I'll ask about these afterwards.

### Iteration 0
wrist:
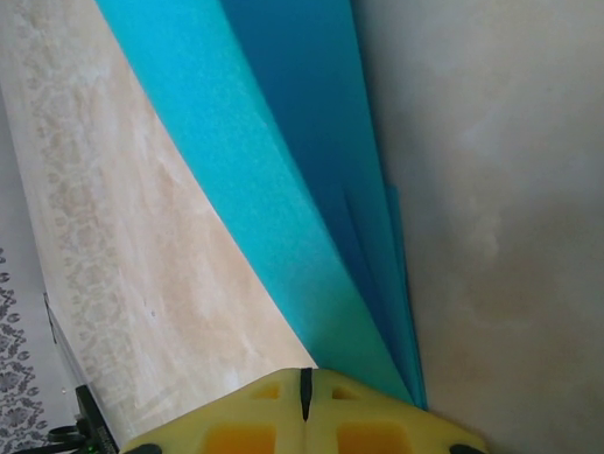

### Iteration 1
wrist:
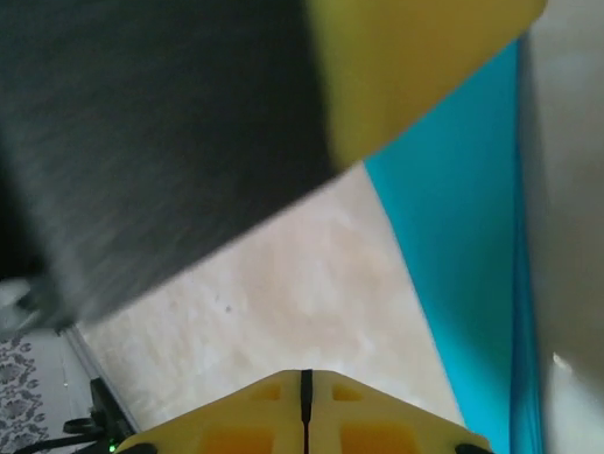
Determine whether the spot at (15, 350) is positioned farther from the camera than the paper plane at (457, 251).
Yes.
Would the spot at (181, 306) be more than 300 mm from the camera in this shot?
No.
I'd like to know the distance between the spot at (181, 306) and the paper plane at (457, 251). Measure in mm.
Approx. 181 mm.
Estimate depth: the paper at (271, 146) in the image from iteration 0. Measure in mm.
Approx. 62 mm.
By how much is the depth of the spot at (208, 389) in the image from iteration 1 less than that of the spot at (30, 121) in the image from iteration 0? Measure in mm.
126 mm.
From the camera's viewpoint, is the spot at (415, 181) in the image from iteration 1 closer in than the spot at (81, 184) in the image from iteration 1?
No.
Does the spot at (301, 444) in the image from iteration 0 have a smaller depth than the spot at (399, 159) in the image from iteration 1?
Yes.
